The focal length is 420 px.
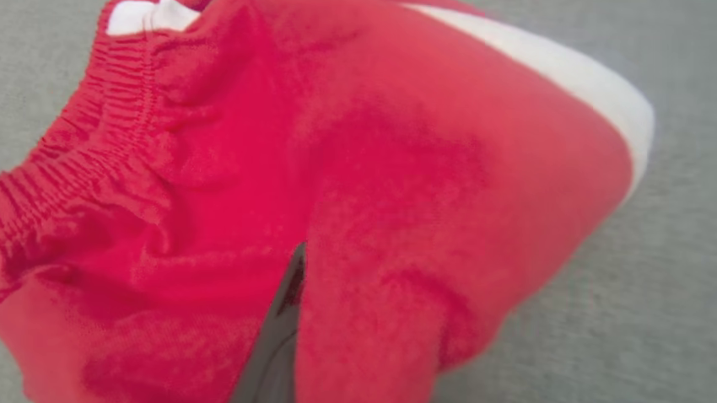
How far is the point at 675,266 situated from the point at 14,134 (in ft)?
0.84

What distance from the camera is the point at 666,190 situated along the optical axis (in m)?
0.11

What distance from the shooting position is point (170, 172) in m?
0.13

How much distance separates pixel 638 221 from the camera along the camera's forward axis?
0.352ft

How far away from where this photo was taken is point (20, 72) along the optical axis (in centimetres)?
20.6

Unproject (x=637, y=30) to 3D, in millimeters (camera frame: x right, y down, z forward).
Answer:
(84, -51, 132)

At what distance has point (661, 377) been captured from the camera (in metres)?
0.09

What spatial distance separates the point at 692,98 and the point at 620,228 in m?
0.04

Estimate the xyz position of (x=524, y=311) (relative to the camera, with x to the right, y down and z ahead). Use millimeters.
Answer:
(40, 27, 104)

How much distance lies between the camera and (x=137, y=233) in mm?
132

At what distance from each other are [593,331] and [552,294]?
11 mm

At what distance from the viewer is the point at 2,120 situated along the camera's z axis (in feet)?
0.64

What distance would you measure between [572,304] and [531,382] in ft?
0.07

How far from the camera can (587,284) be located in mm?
103

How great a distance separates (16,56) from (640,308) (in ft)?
0.98

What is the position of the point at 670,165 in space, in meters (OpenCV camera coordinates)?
(0.079, -0.009, 0.112)

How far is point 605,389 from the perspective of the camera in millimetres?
94
